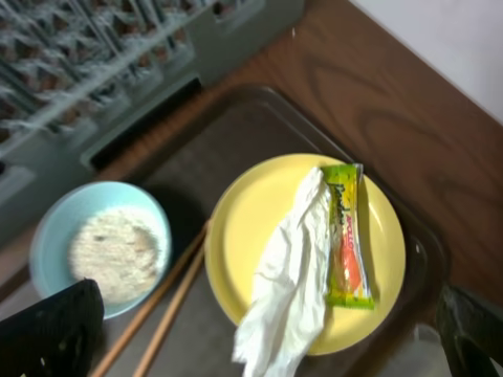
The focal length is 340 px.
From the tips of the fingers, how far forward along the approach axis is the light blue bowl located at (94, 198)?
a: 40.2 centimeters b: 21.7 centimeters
b: 21.7 centimeters
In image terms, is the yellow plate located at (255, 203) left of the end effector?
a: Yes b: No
a: Yes
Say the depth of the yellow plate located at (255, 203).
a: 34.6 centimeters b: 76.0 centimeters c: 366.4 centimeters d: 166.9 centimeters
a: 34.6 centimeters
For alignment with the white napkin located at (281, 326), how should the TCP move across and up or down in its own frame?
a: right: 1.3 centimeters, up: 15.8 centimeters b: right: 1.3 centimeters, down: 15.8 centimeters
b: right: 1.3 centimeters, down: 15.8 centimeters
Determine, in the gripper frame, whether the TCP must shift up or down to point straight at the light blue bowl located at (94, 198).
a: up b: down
b: down
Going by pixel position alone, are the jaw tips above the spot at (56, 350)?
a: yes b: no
a: yes
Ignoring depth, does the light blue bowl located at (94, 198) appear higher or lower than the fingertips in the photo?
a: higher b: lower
a: higher
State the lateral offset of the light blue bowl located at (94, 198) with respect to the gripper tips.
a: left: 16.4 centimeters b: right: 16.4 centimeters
a: left: 16.4 centimeters
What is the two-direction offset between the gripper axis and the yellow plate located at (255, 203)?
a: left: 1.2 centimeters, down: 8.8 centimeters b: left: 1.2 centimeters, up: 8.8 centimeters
a: left: 1.2 centimeters, down: 8.8 centimeters
